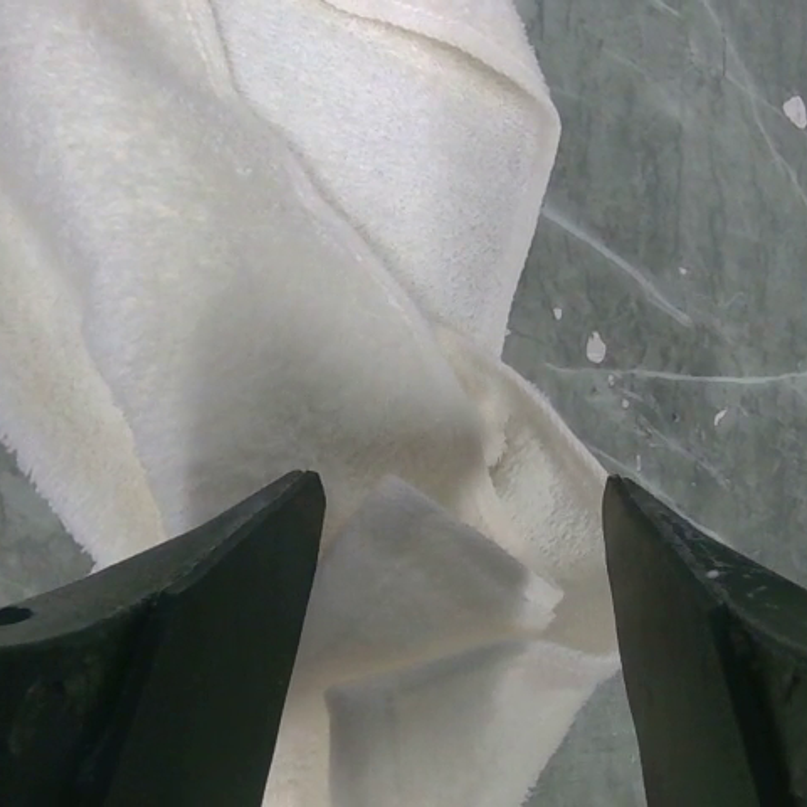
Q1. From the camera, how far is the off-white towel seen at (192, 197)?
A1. about 5.6 in

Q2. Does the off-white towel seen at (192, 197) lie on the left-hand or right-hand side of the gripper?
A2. left

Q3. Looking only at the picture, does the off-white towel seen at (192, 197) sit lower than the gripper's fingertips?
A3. no

